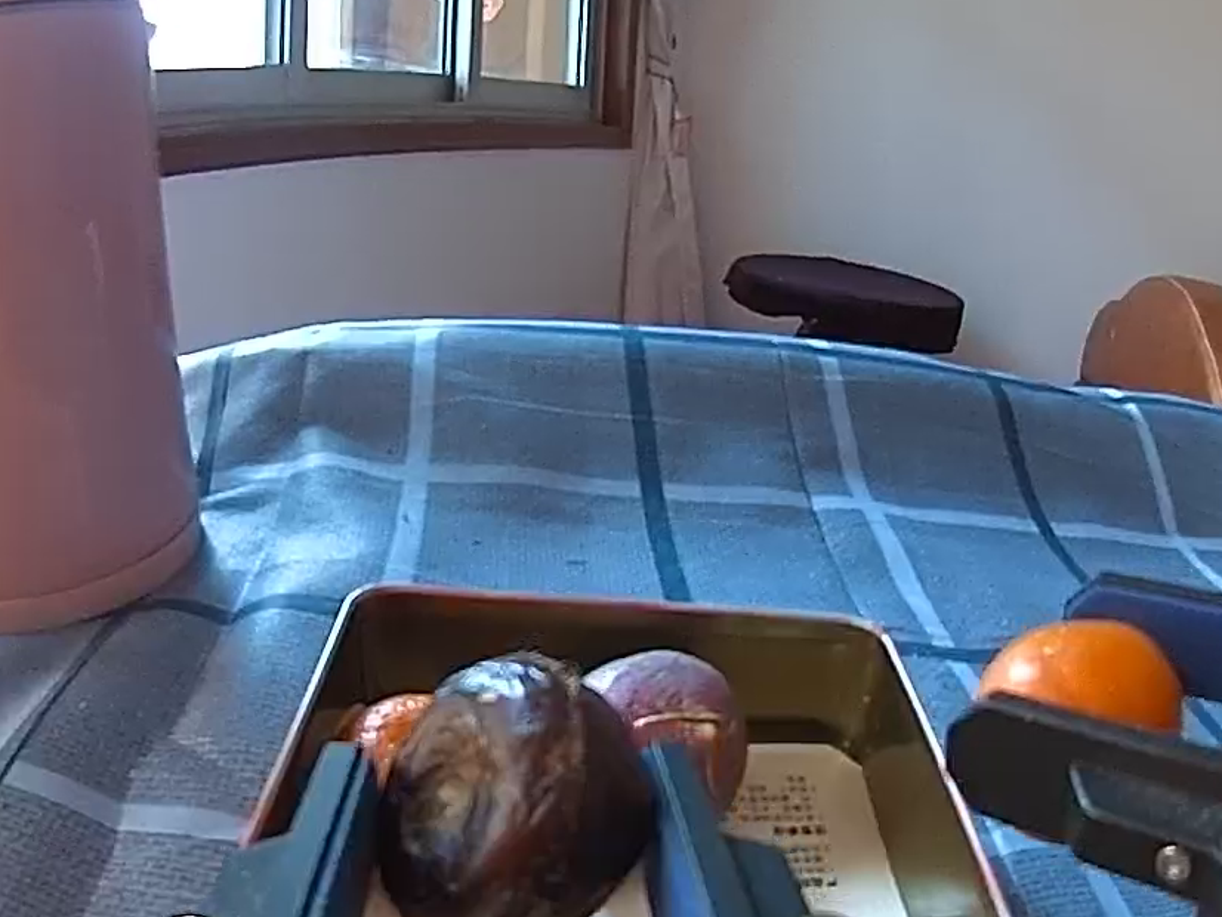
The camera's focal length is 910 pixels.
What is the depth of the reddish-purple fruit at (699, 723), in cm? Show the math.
Actual size ≈ 3.9 cm
Edges: (614, 661), (746, 757)
Size in the image = √((746 − 614)² + (757 − 661)²) = 163 px
Depth = focal length × actual size / size in the image = 910 × 3.9 / 163 = 21.8 cm
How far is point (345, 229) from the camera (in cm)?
147.3
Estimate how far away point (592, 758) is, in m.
0.105
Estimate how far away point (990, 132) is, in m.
2.038
